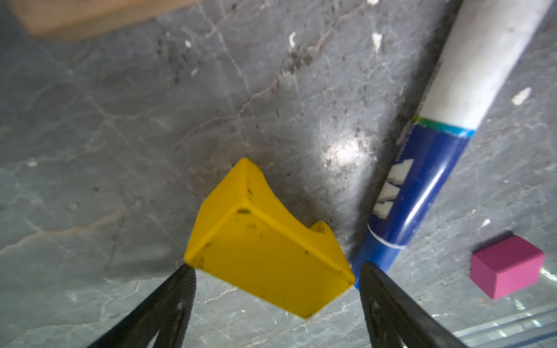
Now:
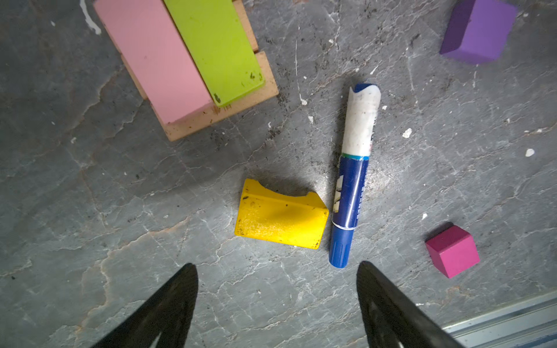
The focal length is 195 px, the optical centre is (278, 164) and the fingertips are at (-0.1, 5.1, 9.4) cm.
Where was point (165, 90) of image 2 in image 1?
out of view
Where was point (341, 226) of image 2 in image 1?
[386, 240]
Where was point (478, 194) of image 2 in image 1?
out of view
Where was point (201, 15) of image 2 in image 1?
out of view
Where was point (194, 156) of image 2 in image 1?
[120, 90]
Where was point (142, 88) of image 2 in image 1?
out of view
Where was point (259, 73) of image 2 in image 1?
out of view
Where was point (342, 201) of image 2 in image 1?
[399, 204]
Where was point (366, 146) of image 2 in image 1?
[482, 108]
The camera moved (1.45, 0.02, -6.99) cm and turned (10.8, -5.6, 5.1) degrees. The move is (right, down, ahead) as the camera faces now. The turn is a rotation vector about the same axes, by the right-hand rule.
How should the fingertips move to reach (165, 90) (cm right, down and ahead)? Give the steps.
Same point in image 1: out of view, so can't triangulate
Depth by eye ≈ 10.3 cm
Right of the camera ≈ -5.9 cm
Down from the camera ≈ -3.7 cm
Offset = (right, down, depth) - fingertips = (-5.9, -3.7, 10.3) - (-0.1, 5.1, 9.4) = (-5.8, -8.8, 0.9) cm
Would closing now pinch that exact spot? no
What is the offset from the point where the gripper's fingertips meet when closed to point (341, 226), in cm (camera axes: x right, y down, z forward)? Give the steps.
Same point in image 1: (386, 240)
Lens distortion: small
Corrected for the turn = (386, 240) rotated by (-10.8, 5.6, -5.1) degrees = (434, 280)
Disparity in x = 434 - 341 = 93 px
Pixels from centre = 434 - 278 = 156 px
Depth = (focal length · move right - pixels from centre · move ahead) / disparity = (195 · 1.45 - 156 · (-6.99)) / 93 = (282.75 - (-1090.44)) / 93 = 1373.19 / 93 = 14.8 cm
Right of the camera ≈ 4.7 cm
Down from the camera ≈ 4.3 cm
Offset = (right, down, depth) - fingertips = (4.7, 4.3, 14.8) - (-0.1, 5.1, 9.4) = (4.8, -0.8, 5.4) cm
Would closing now pinch that exact spot? no
